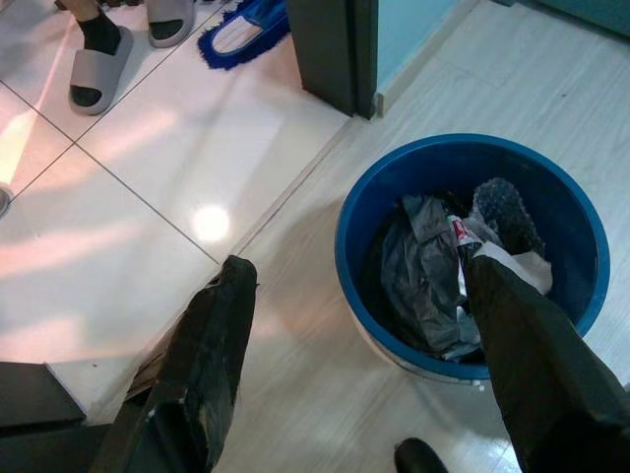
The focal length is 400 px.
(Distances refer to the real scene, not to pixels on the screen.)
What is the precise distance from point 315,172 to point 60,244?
1.775ft

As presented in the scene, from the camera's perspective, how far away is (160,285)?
2.515ft

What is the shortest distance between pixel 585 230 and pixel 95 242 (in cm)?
83.5

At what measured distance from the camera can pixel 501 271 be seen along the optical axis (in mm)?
96

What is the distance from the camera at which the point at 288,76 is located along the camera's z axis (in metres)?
0.93

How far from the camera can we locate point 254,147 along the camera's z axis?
0.86 m

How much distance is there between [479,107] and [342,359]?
0.58 metres

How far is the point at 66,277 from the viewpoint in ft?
2.60

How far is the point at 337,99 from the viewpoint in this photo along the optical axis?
0.84m

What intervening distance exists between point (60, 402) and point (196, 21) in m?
0.90

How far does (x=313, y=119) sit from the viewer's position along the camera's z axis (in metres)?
0.88

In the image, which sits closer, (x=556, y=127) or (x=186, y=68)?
(x=556, y=127)

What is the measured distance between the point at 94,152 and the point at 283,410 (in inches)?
27.32

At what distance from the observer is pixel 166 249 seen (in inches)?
31.25

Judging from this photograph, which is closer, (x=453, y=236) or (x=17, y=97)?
(x=453, y=236)

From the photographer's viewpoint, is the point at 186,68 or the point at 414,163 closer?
the point at 414,163

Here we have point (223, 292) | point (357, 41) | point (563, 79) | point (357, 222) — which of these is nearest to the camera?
point (223, 292)

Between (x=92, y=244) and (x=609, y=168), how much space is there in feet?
3.34

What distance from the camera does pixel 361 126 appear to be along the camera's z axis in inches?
33.76

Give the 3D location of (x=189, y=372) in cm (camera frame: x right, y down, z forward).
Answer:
(-2.1, 2.2, 6.5)

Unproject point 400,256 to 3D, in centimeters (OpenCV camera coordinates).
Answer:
(10.8, 2.8, 55.1)

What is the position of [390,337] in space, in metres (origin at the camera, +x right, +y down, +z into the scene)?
(0.072, 0.105, 0.418)

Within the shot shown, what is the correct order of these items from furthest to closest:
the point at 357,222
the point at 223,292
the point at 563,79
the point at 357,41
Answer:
the point at 563,79 → the point at 357,41 → the point at 357,222 → the point at 223,292
